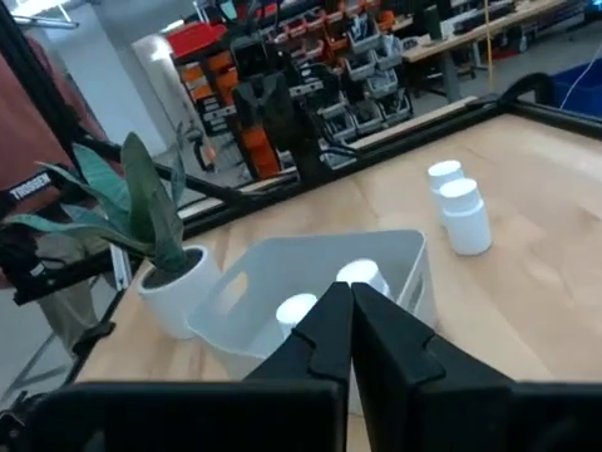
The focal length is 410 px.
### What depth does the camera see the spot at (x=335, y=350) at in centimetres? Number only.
6.7

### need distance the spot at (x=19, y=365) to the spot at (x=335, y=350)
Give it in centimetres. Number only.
305.0

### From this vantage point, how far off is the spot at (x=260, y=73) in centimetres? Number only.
57.0

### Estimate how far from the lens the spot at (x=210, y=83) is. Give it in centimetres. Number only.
251.2

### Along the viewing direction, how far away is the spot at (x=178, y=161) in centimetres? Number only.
45.4

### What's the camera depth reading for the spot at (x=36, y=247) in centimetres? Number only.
82.4

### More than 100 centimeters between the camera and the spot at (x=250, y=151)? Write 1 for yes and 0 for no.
1

